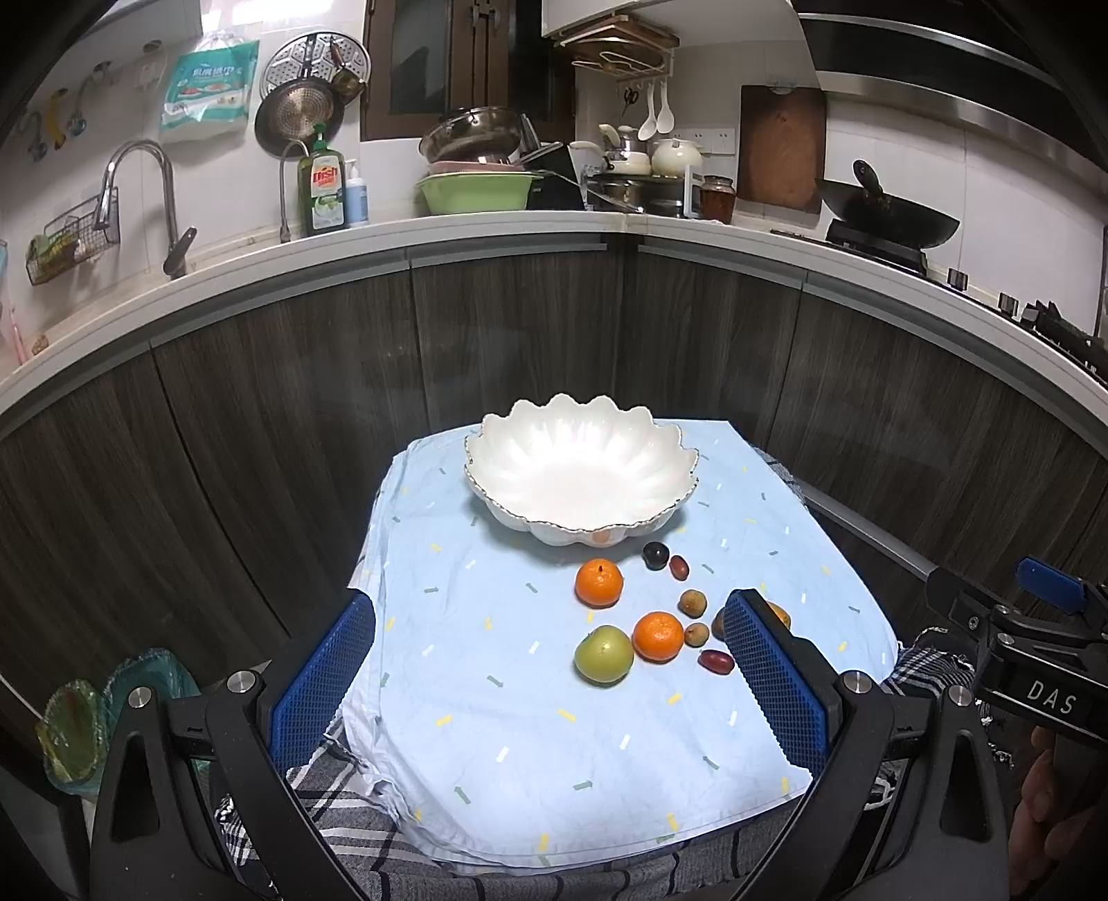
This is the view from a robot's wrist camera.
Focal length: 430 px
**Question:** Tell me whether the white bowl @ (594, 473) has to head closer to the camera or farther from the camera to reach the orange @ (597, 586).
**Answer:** closer

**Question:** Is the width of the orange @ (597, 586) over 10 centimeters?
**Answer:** no

